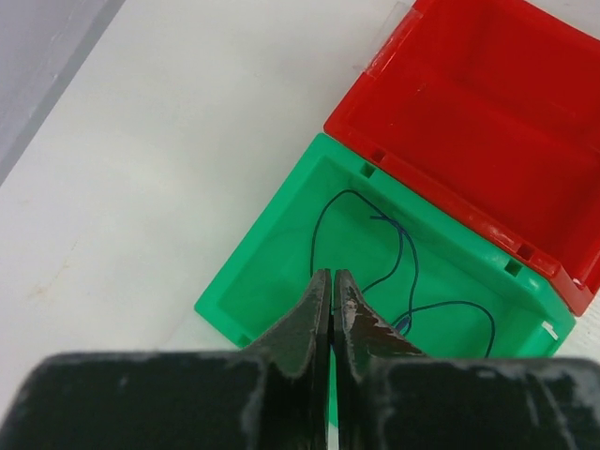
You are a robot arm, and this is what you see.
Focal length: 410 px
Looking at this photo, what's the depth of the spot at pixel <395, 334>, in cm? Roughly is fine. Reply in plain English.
The z-distance from the camera to the spot at pixel <395, 334> is 9 cm.
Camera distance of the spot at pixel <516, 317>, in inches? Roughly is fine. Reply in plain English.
The depth of the spot at pixel <516, 317> is 9 in.
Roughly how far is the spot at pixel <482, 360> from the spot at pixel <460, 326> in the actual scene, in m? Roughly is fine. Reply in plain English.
The vector from the spot at pixel <482, 360> to the spot at pixel <460, 326> has a length of 0.25 m.
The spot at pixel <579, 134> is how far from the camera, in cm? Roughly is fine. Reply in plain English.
The camera is separated from the spot at pixel <579, 134> by 25 cm.
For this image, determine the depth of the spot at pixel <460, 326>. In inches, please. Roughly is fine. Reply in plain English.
Relative to the camera, the spot at pixel <460, 326> sits at a depth of 10 in.
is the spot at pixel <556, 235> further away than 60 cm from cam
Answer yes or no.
no
